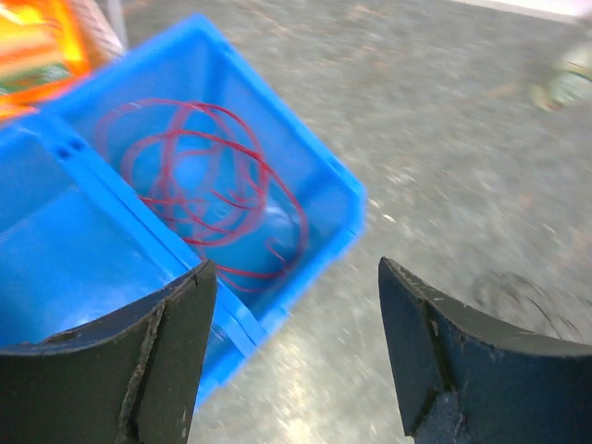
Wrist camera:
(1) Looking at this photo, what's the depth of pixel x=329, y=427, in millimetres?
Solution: 363 millimetres
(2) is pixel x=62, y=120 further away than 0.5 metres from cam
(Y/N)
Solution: N
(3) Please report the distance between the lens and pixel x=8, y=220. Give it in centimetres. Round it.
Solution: 30 centimetres
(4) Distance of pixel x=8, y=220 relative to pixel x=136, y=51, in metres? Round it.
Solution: 0.18 metres
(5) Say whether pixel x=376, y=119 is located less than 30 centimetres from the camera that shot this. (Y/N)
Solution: N
